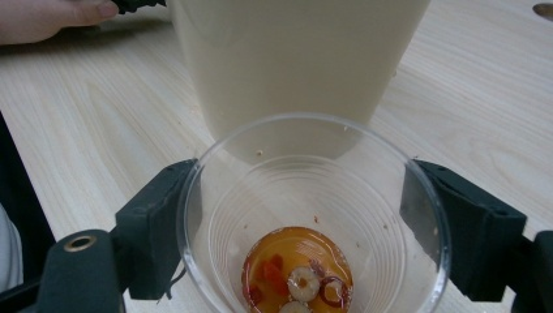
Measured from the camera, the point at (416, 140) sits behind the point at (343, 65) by 7.2 centimeters.
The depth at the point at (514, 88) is 24.7 centimeters.
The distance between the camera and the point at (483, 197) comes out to 6.9 centimeters.
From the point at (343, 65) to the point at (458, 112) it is 14.6 centimeters.
